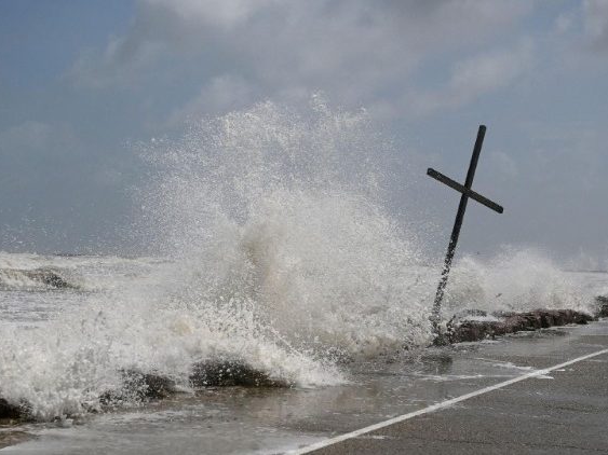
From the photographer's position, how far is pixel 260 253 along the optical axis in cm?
1118

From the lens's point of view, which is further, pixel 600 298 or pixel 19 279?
pixel 19 279

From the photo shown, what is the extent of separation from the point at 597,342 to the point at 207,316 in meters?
6.91

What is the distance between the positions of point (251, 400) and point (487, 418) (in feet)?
6.39

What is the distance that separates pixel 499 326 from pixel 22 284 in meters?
22.1

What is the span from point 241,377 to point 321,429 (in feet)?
7.18

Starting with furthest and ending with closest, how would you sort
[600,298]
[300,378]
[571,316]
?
[600,298] → [571,316] → [300,378]

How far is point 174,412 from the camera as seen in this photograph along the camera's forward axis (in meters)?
6.05

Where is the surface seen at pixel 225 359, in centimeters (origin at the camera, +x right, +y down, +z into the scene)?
(-75, 126, 761)

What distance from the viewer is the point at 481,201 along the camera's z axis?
39.8ft

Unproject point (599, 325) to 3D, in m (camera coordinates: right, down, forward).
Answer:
(6.22, 2.06, 16.87)

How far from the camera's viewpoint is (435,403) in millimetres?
6603

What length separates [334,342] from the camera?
401 inches

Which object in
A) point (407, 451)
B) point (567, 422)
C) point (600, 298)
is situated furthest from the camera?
point (600, 298)

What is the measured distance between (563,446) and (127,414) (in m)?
3.06

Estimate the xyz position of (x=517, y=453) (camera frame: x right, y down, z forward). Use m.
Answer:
(1.30, 1.38, 4.88)

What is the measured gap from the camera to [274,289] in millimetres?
10809

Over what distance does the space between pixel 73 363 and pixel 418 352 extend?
18.1 feet

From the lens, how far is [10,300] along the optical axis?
18578mm

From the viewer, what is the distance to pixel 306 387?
24.4ft

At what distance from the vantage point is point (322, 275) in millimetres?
11504

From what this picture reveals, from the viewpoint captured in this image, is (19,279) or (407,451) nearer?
(407,451)

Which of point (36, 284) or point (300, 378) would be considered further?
point (36, 284)
